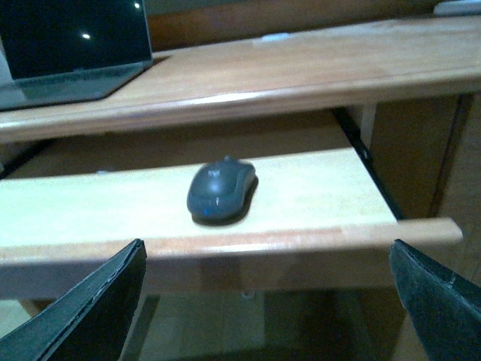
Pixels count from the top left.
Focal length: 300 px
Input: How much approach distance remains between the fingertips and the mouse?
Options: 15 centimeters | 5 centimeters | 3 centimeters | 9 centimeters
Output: 15 centimeters
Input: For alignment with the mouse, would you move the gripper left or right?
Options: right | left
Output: left
